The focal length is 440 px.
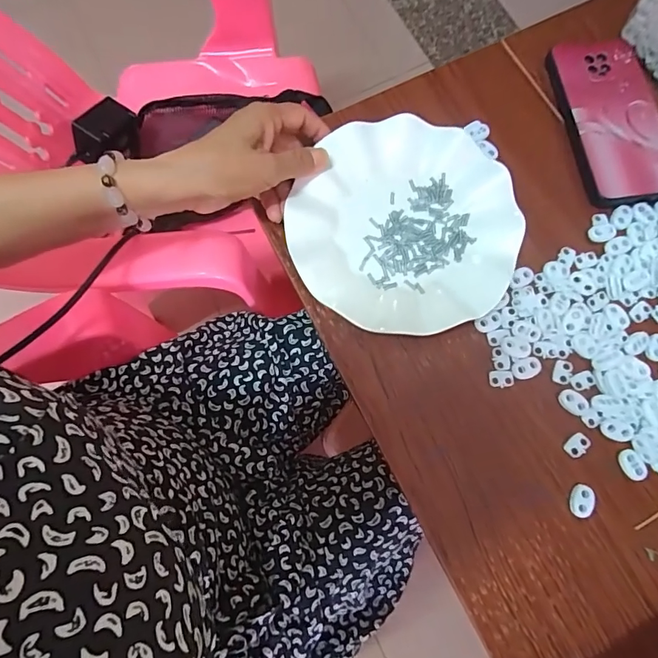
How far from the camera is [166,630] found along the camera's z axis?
0.186 meters

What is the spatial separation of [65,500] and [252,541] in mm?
253

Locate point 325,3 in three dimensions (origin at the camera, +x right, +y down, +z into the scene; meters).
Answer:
(-0.008, -0.787, 1.070)

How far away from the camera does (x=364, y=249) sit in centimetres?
37.2

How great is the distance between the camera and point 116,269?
1.356ft

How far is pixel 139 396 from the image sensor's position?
17.59 inches

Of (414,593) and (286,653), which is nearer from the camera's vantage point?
(286,653)

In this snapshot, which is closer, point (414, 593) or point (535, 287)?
point (535, 287)

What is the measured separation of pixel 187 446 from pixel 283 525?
0.374ft

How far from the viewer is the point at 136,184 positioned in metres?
0.309

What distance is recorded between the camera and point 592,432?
0.338 metres

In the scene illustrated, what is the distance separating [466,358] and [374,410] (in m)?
0.084

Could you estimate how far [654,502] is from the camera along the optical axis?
326 millimetres

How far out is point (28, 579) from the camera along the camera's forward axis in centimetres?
17.1

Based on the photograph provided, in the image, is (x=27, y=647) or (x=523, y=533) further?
(x=523, y=533)

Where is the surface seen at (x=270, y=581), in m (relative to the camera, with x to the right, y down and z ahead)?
(-0.050, 0.217, 0.381)

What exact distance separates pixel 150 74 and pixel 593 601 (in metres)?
0.849

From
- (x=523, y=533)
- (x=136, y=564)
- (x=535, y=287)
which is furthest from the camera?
(x=535, y=287)

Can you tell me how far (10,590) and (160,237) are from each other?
31.0cm

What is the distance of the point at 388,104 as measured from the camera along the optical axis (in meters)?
0.421

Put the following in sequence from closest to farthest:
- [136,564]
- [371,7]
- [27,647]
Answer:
[27,647] → [136,564] → [371,7]

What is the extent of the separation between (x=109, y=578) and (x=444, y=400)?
24.7 centimetres

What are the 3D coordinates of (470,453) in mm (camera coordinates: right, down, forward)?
(107, 94, 335)
